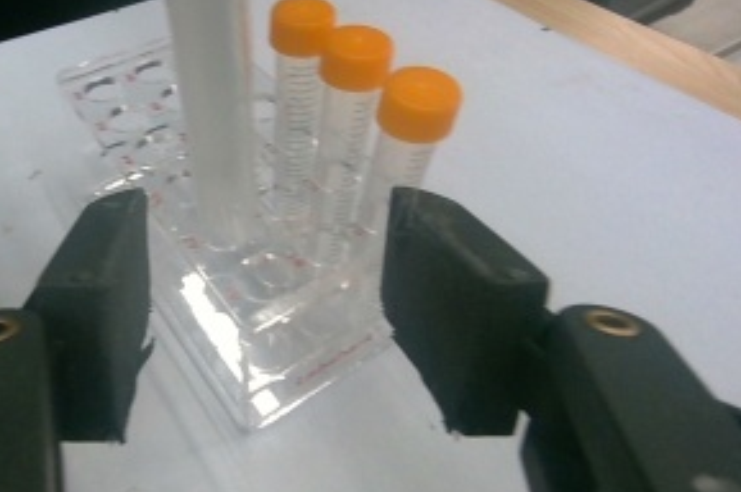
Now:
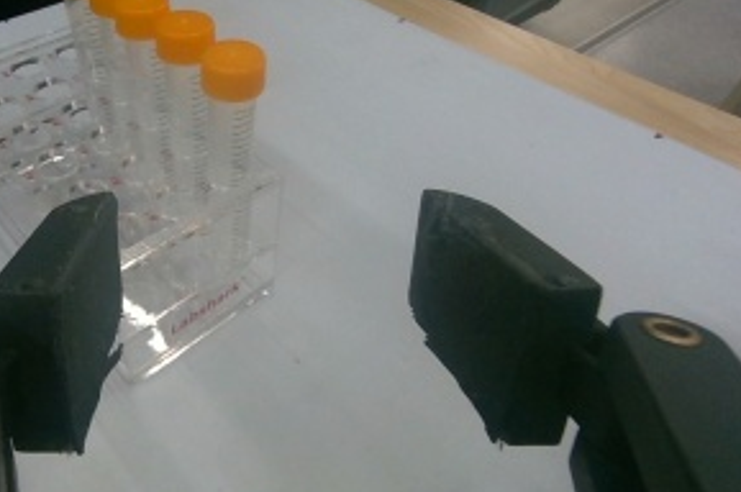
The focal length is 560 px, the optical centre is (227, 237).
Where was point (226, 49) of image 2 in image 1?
[412, 79]
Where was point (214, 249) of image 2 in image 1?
[355, 299]
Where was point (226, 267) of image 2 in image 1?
[364, 317]
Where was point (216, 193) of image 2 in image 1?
[370, 238]
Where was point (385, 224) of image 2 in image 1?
hidden
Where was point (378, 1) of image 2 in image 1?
[514, 4]
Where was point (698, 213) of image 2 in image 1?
out of view
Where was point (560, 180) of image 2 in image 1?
out of view
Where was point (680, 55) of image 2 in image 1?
out of view
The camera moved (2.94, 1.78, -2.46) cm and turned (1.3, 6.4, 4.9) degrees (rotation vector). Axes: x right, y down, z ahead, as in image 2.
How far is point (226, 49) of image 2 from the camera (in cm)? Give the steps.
In image 1: (412, 79)
Lens distortion: small
Corrected for the turn = (412, 79) rotated by (-1.3, -6.4, -4.9) degrees = (331, 85)
Disparity in x = 331 − 226 = 105 px
Pixels from centre = 331 − 227 = 104 px
Depth = (focal length × move right − pixels from centre × move ahead) / disparity = (560 × 2.94 − 104 × (-2.46)) / 105 = (1646.4 − (-255.84)) / 105 = 1902.24 / 105 = 18.1 cm
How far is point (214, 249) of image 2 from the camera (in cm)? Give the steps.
In image 1: (355, 299)
Lens distortion: small
Corrected for the turn = (355, 299) rotated by (-1.3, -6.4, -4.9) degrees = (296, 302)
Disparity in x = 296 − 214 = 82 px
Pixels from centre = 296 − 227 = 69 px
Depth = (focal length × move right − pixels from centre × move ahead) / disparity = (560 × 2.94 − 69 × (-2.46)) / 82 = (1646.4 − (-169.74)) / 82 = 1816.14 / 82 = 22.1 cm
